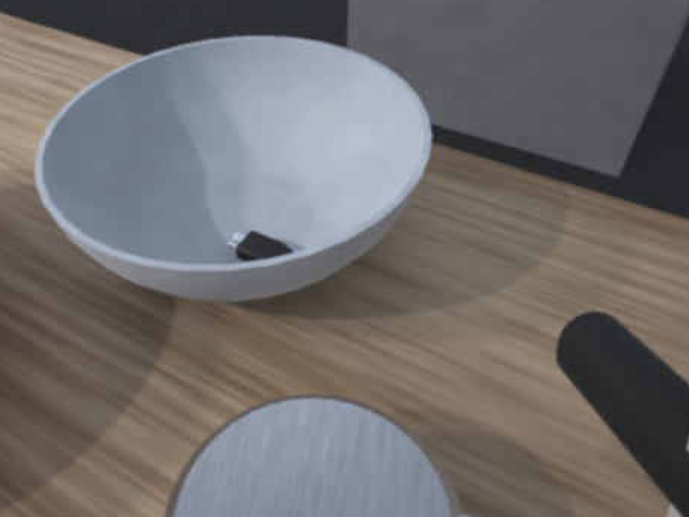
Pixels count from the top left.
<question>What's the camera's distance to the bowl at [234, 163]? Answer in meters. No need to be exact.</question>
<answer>0.33 m.</answer>
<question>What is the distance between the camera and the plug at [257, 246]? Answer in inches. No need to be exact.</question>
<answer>11 in.</answer>
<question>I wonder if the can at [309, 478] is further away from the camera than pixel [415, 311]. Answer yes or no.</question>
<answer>No.</answer>
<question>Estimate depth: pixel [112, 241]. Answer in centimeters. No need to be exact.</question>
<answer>27 cm.</answer>
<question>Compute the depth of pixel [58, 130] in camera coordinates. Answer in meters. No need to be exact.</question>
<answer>0.27 m.</answer>
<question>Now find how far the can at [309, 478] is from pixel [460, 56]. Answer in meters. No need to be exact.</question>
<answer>1.24 m.</answer>
